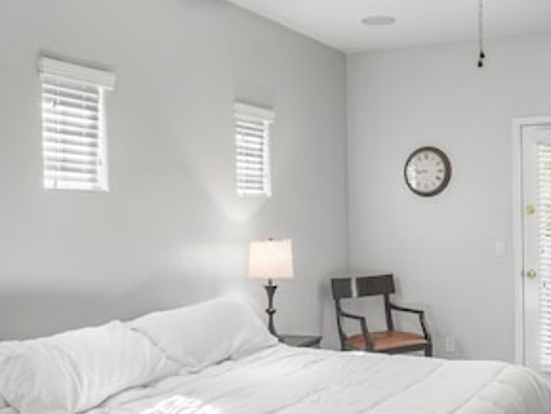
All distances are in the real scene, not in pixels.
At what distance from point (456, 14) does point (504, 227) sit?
1725mm

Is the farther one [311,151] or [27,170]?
[311,151]

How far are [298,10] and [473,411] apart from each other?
127 inches

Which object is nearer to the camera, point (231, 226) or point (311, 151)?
point (231, 226)

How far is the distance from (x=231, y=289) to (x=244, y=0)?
1.87m

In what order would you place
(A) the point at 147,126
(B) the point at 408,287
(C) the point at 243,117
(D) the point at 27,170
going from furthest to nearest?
(B) the point at 408,287
(C) the point at 243,117
(A) the point at 147,126
(D) the point at 27,170

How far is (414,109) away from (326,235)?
128cm

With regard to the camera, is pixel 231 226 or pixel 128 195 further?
pixel 231 226

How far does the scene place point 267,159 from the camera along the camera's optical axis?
17.7ft

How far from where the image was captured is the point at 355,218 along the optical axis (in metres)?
6.40

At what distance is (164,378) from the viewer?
11.7 feet

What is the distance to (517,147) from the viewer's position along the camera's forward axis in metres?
5.69

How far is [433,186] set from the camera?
6037 mm

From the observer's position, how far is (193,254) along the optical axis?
4.59m

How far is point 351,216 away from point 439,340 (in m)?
1.30

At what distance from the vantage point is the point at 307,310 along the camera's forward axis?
18.9ft

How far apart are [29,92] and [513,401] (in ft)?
8.54

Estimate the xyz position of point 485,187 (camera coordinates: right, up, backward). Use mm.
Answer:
(1688, 156, -5834)

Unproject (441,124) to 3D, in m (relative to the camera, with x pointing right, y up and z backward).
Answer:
(1.37, 0.68, -6.03)

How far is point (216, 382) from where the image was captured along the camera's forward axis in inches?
138

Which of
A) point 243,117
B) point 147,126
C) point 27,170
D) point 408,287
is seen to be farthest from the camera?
point 408,287

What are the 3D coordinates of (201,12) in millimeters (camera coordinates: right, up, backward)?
(-441, 1195, -4746)

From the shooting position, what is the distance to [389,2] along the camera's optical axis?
4911mm
